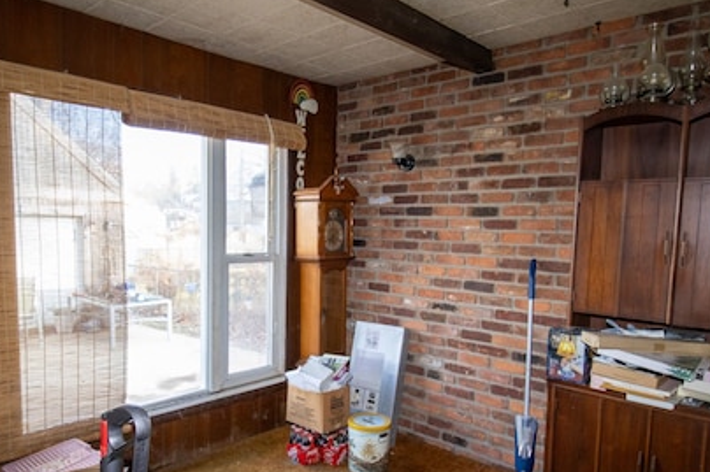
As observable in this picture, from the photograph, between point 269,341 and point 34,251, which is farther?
point 269,341

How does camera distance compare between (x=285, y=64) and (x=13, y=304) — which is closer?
(x=13, y=304)

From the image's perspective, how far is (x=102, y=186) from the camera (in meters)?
2.48

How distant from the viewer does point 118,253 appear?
2540 millimetres

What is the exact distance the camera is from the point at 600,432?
92.9 inches

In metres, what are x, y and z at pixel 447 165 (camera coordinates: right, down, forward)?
(0.56, -0.43, 3.38)

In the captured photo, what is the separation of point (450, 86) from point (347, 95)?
0.84m

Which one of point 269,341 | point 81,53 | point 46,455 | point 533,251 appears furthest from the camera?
point 269,341

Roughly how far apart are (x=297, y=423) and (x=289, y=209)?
1.42m

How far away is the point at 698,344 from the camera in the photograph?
2302 millimetres

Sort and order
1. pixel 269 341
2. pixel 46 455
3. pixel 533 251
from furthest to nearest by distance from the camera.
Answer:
1. pixel 269 341
2. pixel 533 251
3. pixel 46 455

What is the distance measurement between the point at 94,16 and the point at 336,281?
2150mm

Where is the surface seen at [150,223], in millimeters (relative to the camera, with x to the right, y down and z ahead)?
(-1165, -66, 2894)

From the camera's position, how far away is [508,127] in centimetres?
314

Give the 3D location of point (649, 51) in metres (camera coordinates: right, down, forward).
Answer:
(1.29, -0.81, 2.53)

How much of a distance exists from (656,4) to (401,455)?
8.89 ft

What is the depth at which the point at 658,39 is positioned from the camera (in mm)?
2520

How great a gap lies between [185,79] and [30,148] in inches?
39.2

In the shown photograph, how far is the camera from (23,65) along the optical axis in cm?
228

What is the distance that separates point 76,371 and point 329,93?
2.53 meters

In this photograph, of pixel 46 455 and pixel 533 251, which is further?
pixel 533 251

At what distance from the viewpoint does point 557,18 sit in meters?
2.76

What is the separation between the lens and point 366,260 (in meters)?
3.77
